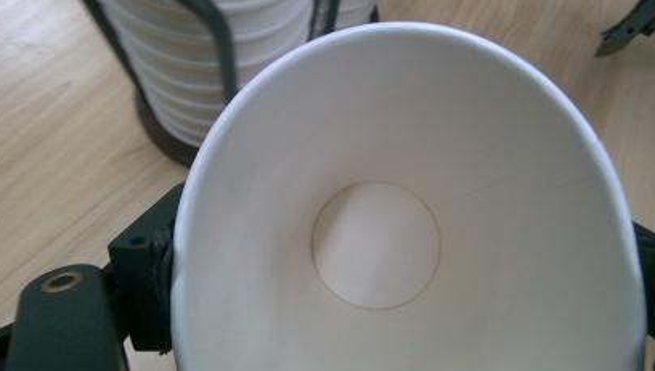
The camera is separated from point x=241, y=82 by 147 mm.
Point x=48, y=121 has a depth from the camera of 203 mm.
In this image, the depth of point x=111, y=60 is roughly 226 mm.
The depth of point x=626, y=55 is 328 mm.
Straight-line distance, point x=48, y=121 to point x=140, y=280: 197 mm.
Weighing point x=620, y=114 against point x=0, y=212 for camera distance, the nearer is point x=0, y=212.
